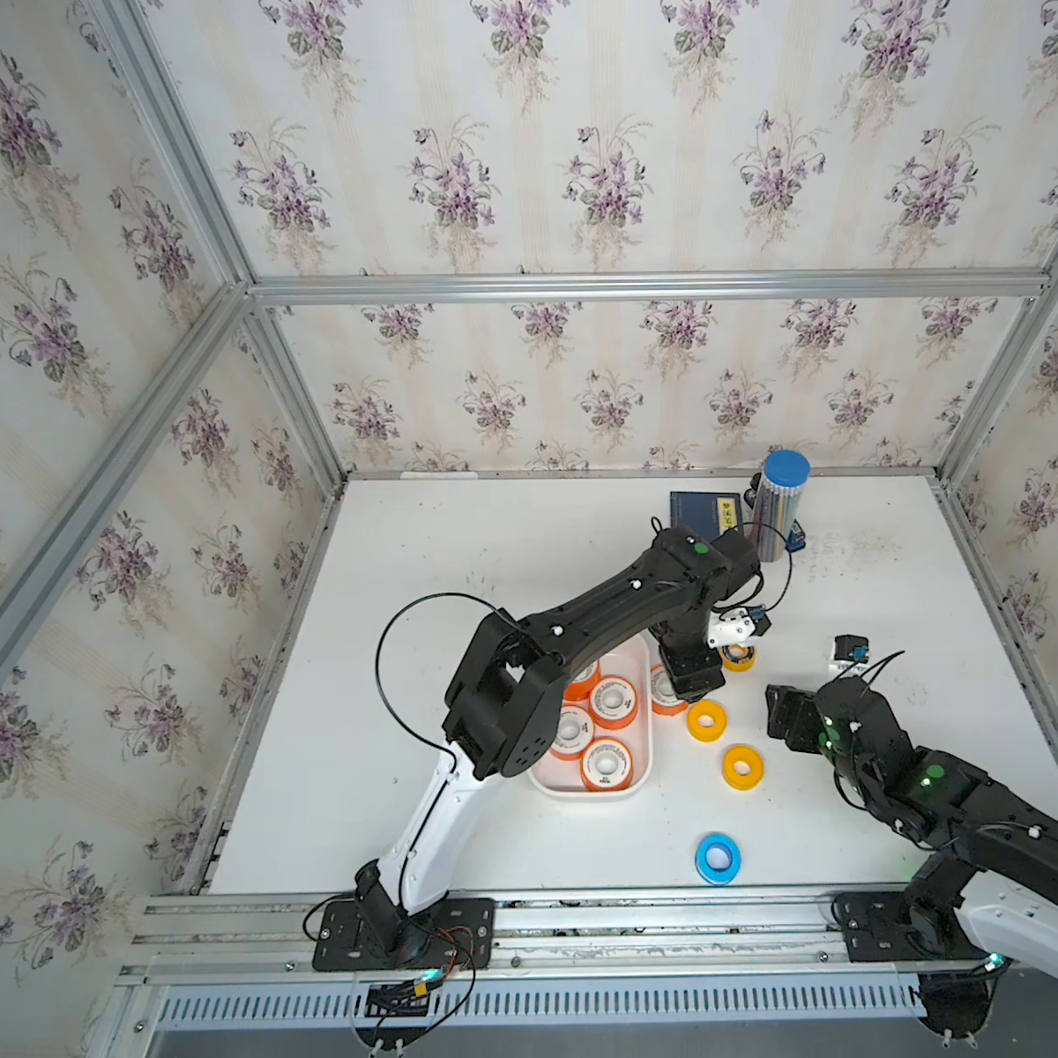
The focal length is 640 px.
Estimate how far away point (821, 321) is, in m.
1.06
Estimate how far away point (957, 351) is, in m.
1.09
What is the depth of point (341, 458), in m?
1.23
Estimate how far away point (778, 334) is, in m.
1.07
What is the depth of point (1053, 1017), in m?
0.71
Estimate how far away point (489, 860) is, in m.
0.86
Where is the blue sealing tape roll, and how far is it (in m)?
(718, 859), 0.802 m
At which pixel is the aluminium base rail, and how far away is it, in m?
(713, 957), 0.739 m
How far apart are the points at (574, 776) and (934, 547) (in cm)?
74.4
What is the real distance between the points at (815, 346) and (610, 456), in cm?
41.7
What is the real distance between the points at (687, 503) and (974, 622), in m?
0.51
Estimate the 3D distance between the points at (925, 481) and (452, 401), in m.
0.90
